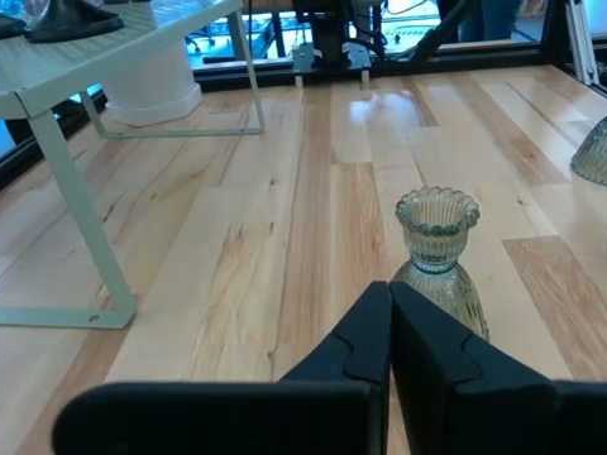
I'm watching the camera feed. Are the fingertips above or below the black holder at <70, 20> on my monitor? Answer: below
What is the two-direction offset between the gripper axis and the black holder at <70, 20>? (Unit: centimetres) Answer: left 22.3 cm; up 10.1 cm
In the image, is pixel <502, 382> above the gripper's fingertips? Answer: no
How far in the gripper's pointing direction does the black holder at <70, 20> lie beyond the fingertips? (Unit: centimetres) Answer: 24.2 cm
